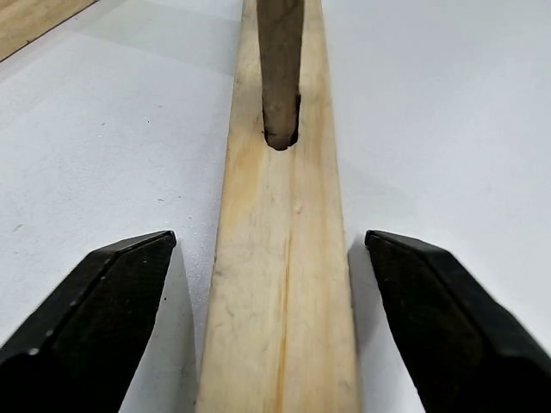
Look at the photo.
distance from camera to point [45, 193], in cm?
10.4 cm
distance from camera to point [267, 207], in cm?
8.2 cm
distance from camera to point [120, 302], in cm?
6.5 cm
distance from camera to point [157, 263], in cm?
8.3 cm
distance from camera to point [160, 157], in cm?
11.1 cm
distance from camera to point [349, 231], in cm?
9.7 cm
